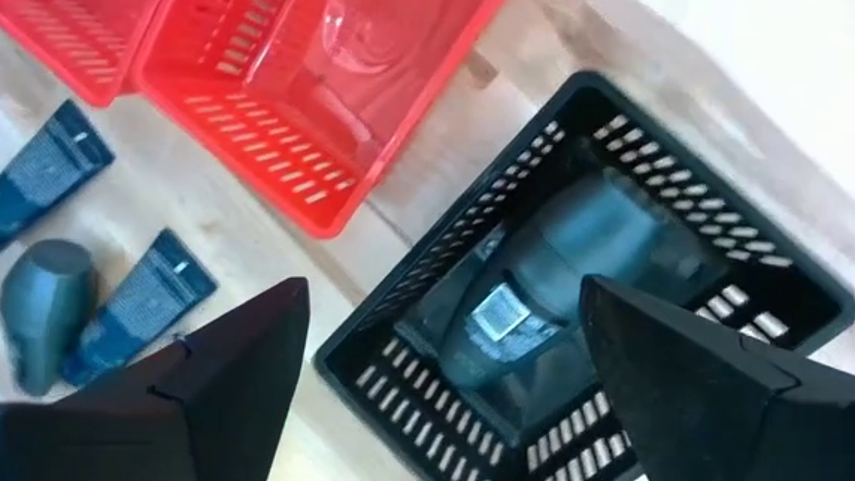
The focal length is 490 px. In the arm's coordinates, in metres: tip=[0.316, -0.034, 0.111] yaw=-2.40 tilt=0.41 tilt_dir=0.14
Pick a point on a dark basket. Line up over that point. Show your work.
Dark basket: at (769, 277)
Going straight down, the gripper lands at: (511, 240)
Gap right in the image ≈ 0.087 m
Gap up in the image ≈ -0.007 m
Image right, in the arm's axes = (cos(yaw), sin(yaw)) = (cos(-2.40), sin(-2.40)) = (-0.737, -0.675)
Image up, in the arm's axes = (-sin(yaw), cos(yaw)) = (0.675, -0.737)
Move = gap right * image right + gap up * image up = 0.087 * (-0.737, -0.675) + (-0.007) * (0.675, -0.737) = (-0.069, -0.054) m
Goal = tip + move = (0.316, -0.034) + (-0.069, -0.054) = (0.247, -0.088) m
Length of the move = sqrt((-0.069)^2 + (-0.054)^2) = 0.088 m
Lined up before moving (within 0.02 m)? 0.088 >= 0.02, so no
